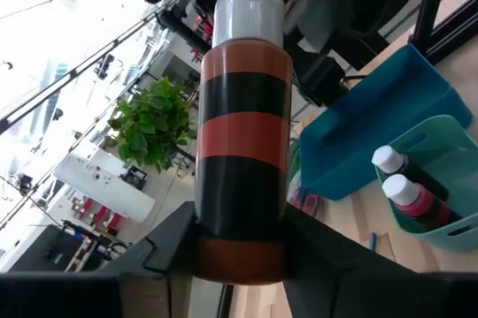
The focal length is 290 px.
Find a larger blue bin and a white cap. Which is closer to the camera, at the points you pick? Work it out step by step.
Larger blue bin: at (404, 94), depth ~ 50.7 cm
White cap: at (248, 18), depth ~ 9.5 cm
Compare the depths: 9.5 < 50.7
Answer: white cap
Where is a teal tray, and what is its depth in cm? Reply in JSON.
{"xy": [437, 144], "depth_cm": 37.6}
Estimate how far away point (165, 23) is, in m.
1.080
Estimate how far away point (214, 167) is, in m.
0.089
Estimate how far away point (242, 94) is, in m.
0.089
